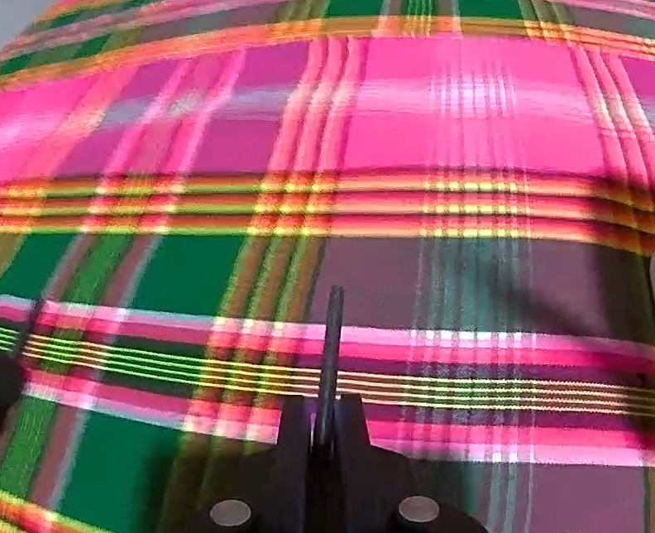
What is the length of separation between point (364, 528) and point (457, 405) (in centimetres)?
6.9

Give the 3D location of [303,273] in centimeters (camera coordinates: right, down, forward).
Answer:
(-0.8, 0.2, 17.0)

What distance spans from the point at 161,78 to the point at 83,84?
6.6 cm

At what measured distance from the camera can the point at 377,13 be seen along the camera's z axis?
27.3cm

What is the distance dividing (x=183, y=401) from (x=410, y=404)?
6.9 centimetres

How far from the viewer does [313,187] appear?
0.193 meters

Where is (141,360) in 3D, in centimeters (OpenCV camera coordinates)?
(-6.2, 3.1, 16.0)

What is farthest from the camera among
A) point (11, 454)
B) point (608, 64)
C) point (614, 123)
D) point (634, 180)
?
point (608, 64)

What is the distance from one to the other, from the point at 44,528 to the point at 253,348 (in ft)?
0.303

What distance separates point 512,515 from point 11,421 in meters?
0.167

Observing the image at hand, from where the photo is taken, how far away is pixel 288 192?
0.634 ft

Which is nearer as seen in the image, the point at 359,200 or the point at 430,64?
the point at 359,200

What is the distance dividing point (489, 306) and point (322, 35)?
189 mm

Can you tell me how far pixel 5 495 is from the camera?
0.442 feet

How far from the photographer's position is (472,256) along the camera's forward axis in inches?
6.40

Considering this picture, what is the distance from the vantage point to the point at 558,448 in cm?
12.2

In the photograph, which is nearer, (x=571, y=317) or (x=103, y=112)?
(x=571, y=317)

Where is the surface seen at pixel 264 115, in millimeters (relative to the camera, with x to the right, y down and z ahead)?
(-29, -69, 226)

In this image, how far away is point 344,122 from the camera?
0.699 feet

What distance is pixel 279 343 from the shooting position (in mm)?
156

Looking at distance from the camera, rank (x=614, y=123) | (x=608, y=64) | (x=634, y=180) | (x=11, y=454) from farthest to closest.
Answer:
(x=608, y=64) → (x=614, y=123) → (x=634, y=180) → (x=11, y=454)

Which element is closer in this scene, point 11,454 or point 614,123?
point 11,454

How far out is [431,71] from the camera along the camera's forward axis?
228mm
